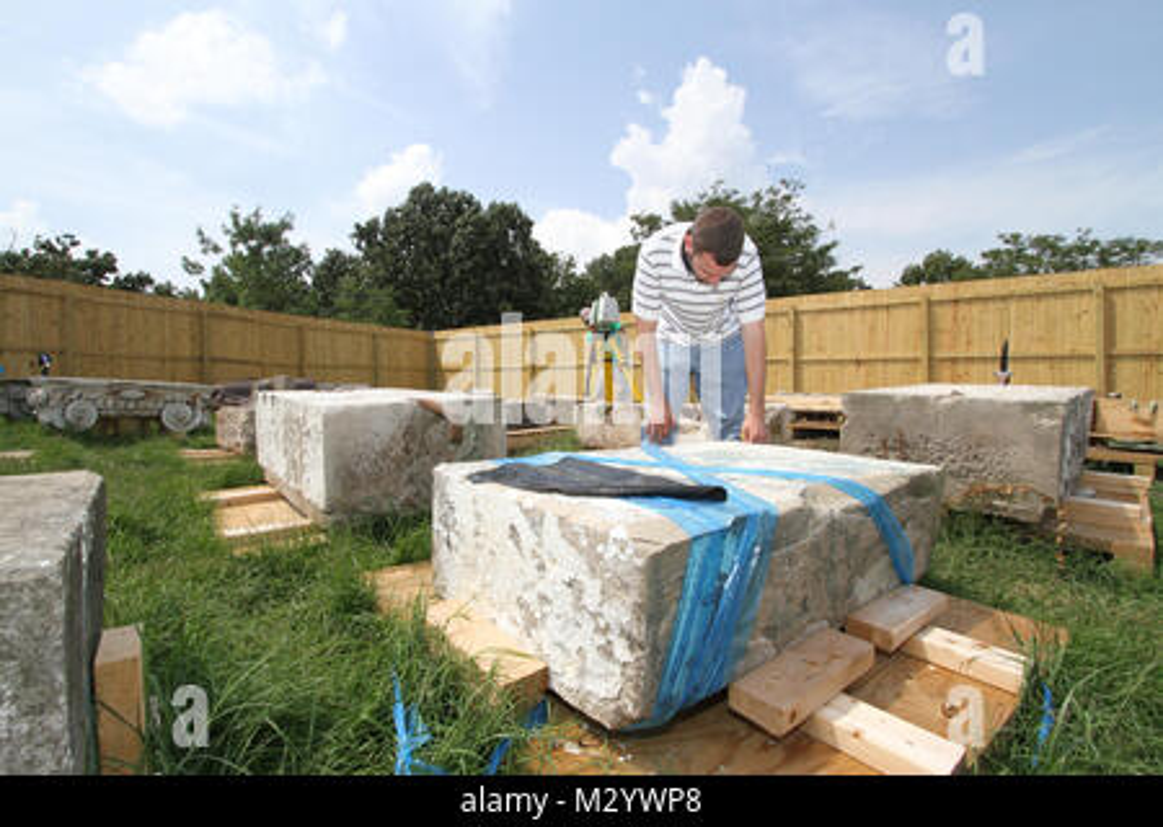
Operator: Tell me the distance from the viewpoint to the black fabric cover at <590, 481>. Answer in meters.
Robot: 1.404 meters
